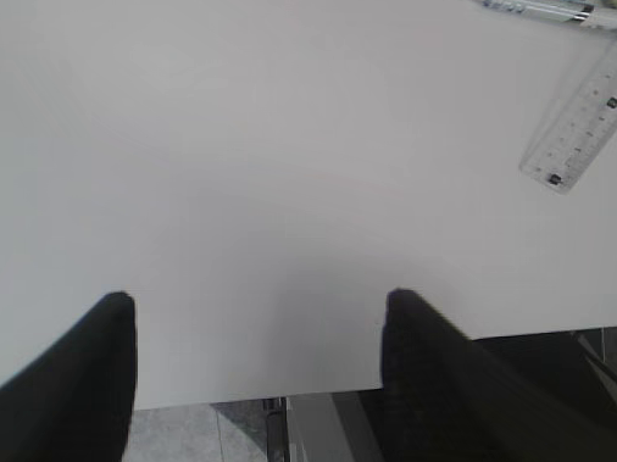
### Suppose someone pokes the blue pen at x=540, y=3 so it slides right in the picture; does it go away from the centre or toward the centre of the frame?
Away from the centre

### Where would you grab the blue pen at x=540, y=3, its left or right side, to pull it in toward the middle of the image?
Left

